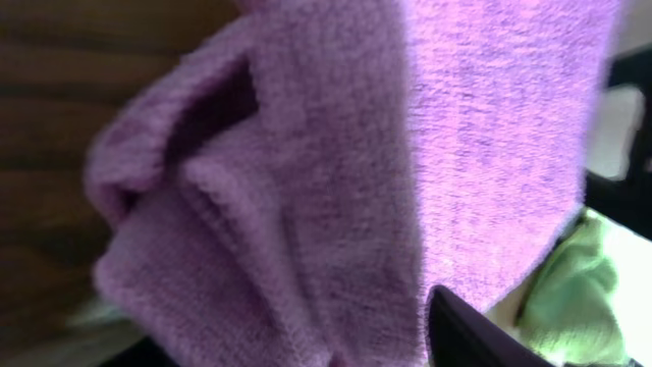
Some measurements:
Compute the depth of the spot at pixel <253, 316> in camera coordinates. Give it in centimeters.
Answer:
7.6
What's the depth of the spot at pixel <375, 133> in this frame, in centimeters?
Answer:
7.6
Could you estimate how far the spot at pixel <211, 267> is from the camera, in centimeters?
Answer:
7.3
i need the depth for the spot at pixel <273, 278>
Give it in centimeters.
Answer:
7.7
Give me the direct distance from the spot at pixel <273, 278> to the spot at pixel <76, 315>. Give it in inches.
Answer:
1.8
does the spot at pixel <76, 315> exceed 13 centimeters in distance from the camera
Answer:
no
